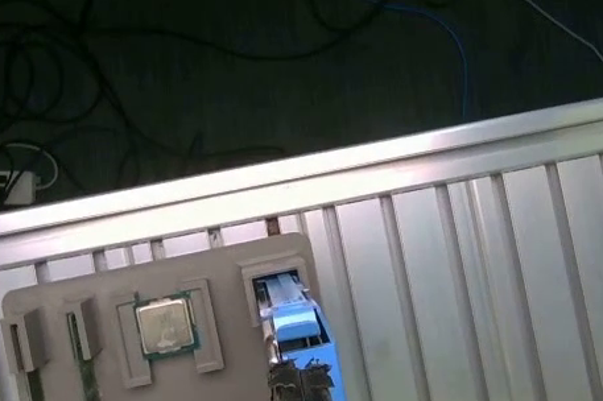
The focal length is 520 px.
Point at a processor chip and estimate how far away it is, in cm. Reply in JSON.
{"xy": [165, 321], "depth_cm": 33.3}
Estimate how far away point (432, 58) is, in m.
1.204
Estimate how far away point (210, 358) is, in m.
0.336
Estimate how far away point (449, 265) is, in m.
0.359
